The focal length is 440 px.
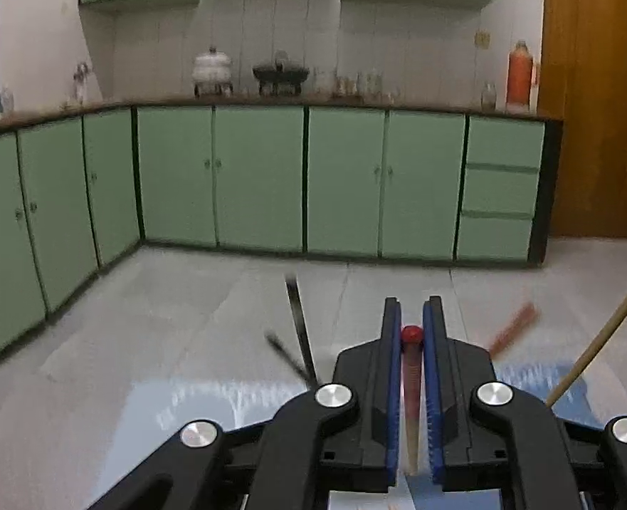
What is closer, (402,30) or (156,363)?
(156,363)

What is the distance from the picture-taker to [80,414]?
3.698ft

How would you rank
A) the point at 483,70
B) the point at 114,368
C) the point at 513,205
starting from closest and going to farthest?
the point at 114,368 < the point at 513,205 < the point at 483,70

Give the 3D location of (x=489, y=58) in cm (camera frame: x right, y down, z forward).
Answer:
(96.7, -110.7, 213.8)

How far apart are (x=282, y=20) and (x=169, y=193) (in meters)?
1.162

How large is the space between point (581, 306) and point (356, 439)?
197.0 centimetres

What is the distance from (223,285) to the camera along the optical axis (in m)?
1.937

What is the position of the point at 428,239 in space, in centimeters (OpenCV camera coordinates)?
(55.3, -7.0, 204.9)

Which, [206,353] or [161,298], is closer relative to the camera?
[206,353]

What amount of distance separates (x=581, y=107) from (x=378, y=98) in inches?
51.94

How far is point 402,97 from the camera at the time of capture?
7.563ft

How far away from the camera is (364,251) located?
6.990 feet

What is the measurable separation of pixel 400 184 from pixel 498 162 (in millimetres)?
472

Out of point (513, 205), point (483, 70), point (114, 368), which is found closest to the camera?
point (114, 368)

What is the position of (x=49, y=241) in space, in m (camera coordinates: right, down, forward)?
(-1.072, -0.015, 1.520)

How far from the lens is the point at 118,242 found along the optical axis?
2078 mm

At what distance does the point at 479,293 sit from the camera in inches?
72.31

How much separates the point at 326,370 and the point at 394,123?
1119 millimetres

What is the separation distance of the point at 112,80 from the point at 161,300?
65.57 inches

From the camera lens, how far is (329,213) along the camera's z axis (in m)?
2.087

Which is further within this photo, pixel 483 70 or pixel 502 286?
pixel 483 70

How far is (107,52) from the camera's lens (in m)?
2.429

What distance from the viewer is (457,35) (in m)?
2.125
